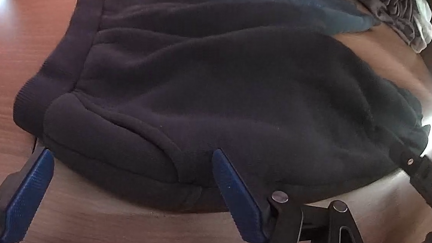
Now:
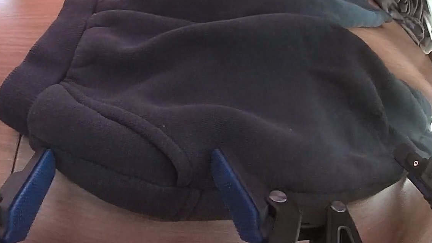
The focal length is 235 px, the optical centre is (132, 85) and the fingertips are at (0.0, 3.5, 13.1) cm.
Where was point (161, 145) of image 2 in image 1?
[164, 147]
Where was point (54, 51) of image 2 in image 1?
[65, 65]
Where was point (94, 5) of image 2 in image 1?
[98, 23]
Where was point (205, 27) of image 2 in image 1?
[200, 42]
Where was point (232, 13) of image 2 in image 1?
[224, 27]
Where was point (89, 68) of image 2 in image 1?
[96, 80]
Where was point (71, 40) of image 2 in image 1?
[79, 56]
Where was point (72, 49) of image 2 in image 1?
[81, 63]
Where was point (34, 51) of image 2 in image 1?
[47, 64]
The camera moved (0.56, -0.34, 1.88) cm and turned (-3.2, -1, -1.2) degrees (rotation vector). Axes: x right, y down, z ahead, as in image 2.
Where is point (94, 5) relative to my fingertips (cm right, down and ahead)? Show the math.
Same point in image 1: (98, 23)
Lens distortion: small
Without the rotation = (98, 23) rotated by (3.2, 1, 1.2) degrees = (103, 8)
Shift in x = 103 - 94 = 9 px, too small to triangulate
Estimated depth ≈ 17.8 cm
Right of the camera ≈ -3.0 cm
Down from the camera ≈ -6.4 cm
Offset = (right, down, depth) - fingertips = (-3.0, -6.4, 17.8) - (0.0, 3.5, 13.1) = (-3.0, -9.9, 4.7) cm
Is that point where the fingertips would close? no
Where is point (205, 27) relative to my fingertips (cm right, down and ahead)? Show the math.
Same point in image 1: (200, 42)
Lens distortion: small
Without the rotation = (200, 42) rotated by (3.2, 1, 1.2) degrees = (206, 30)
Shift in y = 30 - 27 = 3 px, too small to triangulate
Estimated depth ≈ 14.4 cm
Right of the camera ≈ 4.7 cm
Down from the camera ≈ -3.8 cm
Offset = (right, down, depth) - fingertips = (4.7, -3.8, 14.4) - (0.0, 3.5, 13.1) = (4.7, -7.3, 1.3) cm
Is that point where the fingertips would close? no
